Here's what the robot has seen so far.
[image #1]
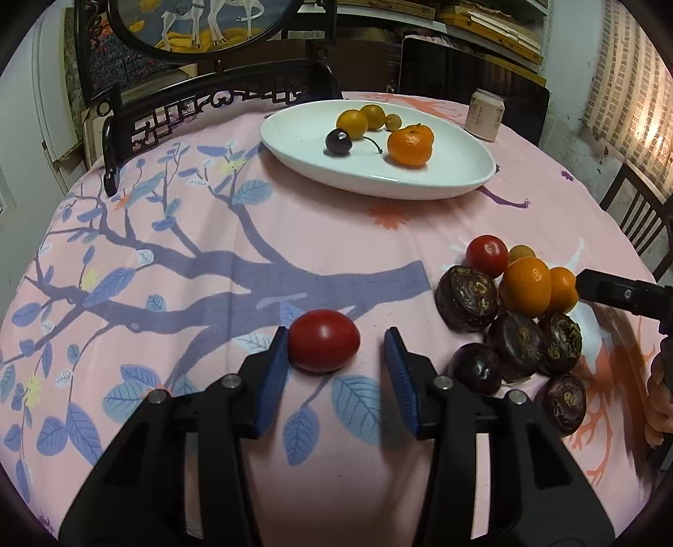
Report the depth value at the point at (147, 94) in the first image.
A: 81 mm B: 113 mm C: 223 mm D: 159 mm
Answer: C
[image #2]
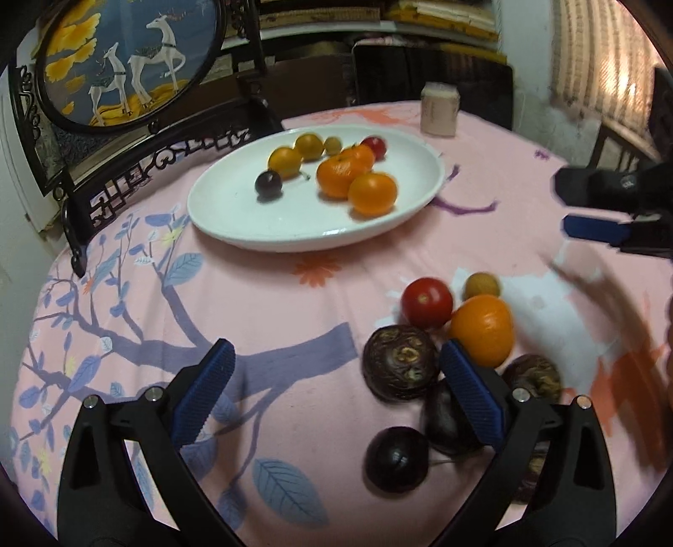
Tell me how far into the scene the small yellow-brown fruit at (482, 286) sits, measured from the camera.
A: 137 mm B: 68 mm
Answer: A
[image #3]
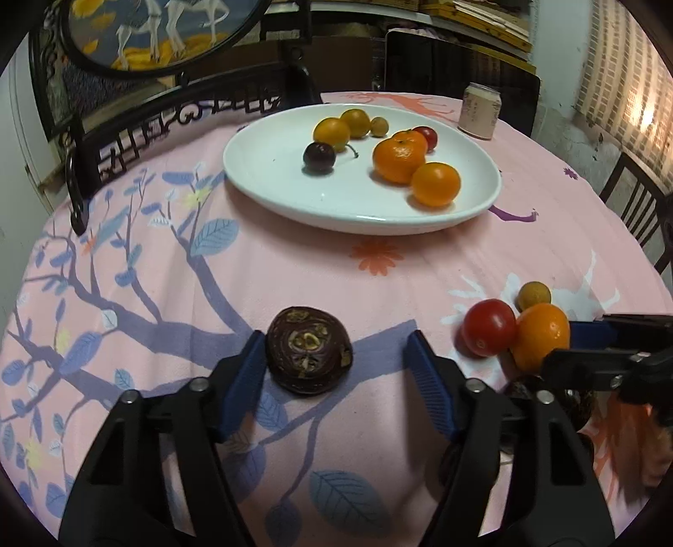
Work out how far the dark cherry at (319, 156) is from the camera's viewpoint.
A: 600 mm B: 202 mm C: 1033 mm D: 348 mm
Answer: B
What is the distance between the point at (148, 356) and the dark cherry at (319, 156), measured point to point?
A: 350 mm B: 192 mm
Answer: B
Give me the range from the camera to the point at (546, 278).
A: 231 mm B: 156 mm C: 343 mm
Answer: B
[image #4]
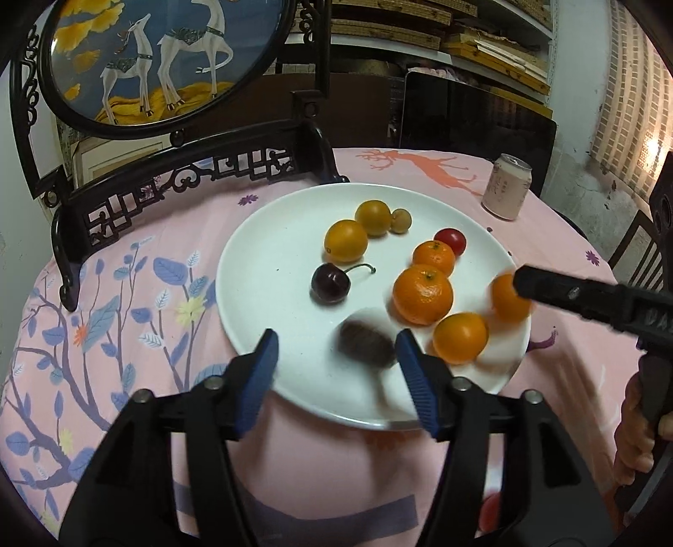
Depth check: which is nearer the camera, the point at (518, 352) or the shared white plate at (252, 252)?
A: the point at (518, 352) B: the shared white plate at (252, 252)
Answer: A
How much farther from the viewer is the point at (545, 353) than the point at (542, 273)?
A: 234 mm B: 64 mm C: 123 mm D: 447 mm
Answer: B
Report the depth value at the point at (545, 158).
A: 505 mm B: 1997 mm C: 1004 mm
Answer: C
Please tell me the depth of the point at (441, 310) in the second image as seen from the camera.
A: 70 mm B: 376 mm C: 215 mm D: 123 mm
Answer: D
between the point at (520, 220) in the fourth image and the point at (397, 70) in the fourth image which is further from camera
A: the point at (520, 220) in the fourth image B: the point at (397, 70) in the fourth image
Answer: B
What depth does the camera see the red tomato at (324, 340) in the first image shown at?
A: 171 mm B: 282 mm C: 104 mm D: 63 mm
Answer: C
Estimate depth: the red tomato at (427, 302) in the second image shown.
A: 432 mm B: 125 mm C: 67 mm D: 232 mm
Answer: B
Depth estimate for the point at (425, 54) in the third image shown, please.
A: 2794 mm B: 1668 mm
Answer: B
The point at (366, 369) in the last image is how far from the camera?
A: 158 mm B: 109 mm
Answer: A
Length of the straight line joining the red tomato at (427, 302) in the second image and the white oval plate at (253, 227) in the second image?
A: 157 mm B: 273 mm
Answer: A
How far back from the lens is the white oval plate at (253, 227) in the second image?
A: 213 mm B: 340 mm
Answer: A
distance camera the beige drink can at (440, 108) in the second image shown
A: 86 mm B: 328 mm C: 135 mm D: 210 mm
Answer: B
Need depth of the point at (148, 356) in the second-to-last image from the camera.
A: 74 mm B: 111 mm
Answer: B
